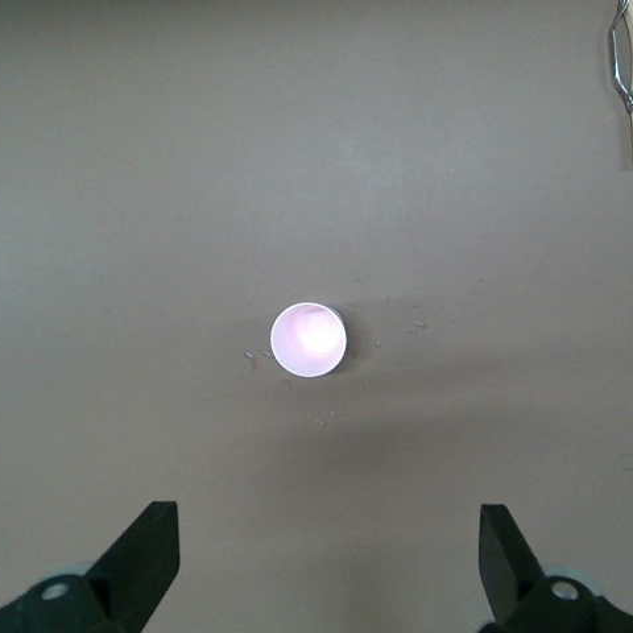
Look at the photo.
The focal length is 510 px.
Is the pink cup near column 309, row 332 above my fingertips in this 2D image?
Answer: yes
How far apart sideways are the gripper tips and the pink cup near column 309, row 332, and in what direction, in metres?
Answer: left: 0.052
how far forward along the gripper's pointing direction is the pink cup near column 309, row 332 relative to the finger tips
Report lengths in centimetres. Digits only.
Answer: 41.6
